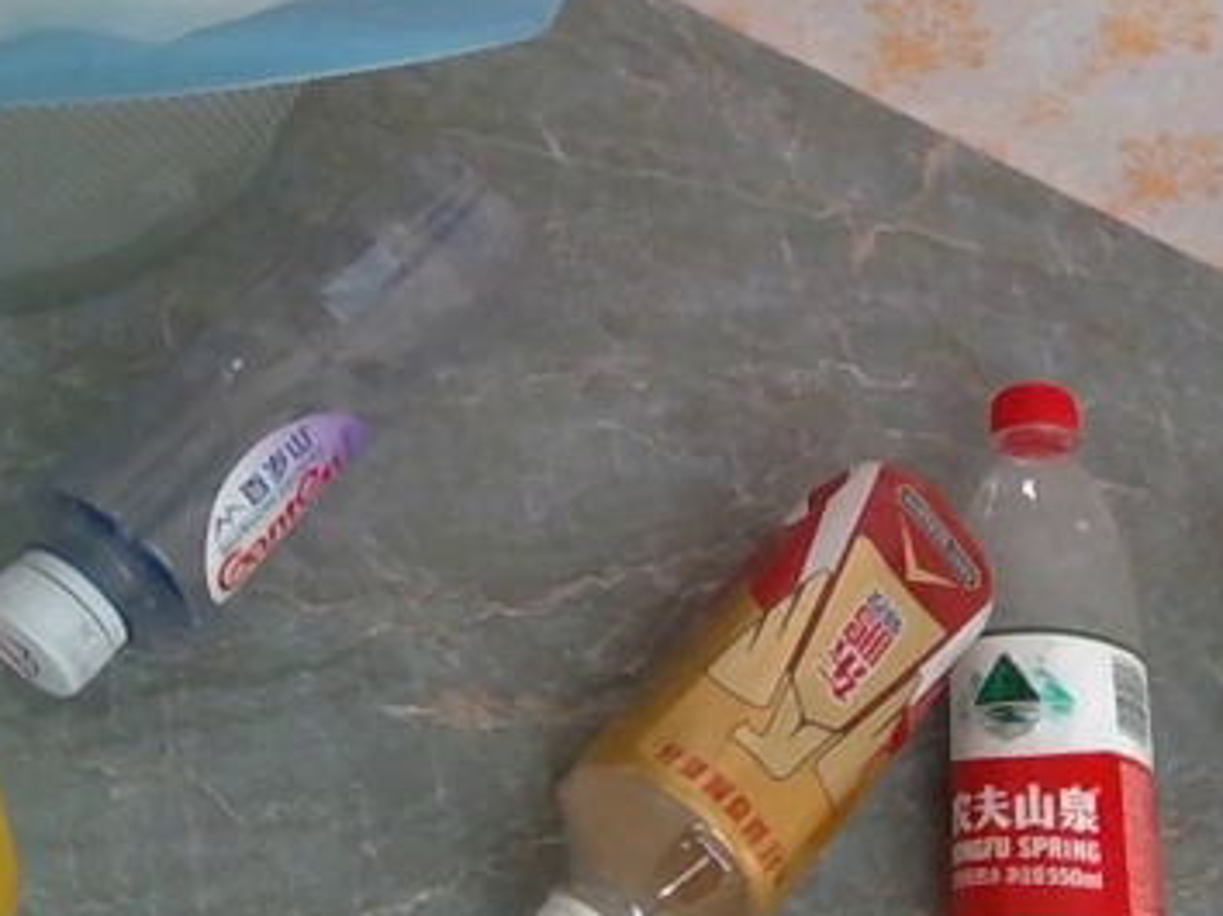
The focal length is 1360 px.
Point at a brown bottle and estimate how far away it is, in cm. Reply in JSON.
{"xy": [706, 800], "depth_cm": 34.0}
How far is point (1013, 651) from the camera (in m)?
0.434
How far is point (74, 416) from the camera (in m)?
0.370
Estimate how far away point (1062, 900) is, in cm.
39.2
